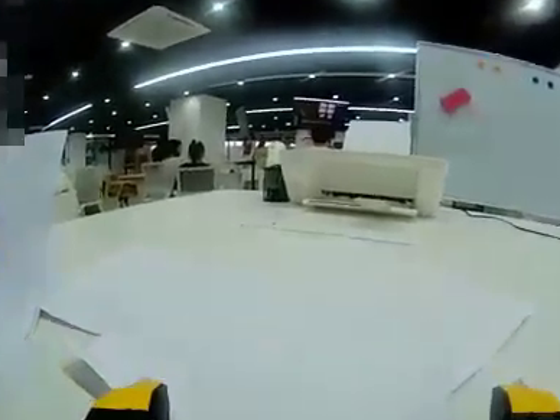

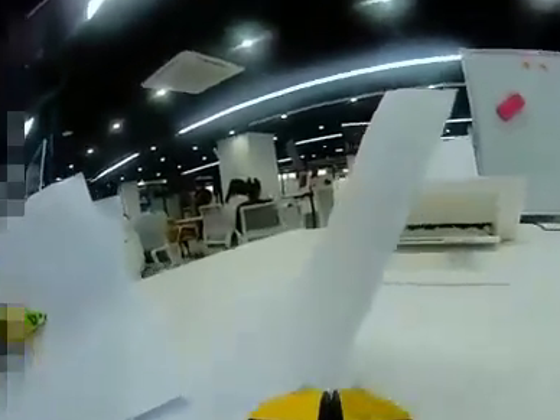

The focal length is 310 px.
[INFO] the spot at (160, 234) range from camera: 307cm
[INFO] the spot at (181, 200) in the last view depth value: 526cm
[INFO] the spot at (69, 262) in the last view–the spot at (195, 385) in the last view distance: 18cm
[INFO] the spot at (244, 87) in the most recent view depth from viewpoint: 416cm
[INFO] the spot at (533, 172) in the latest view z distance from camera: 73cm
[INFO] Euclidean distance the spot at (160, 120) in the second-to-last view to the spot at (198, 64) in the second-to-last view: 144cm
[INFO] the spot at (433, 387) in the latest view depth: 17cm
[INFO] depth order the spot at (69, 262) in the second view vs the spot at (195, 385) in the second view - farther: the spot at (69, 262) in the second view
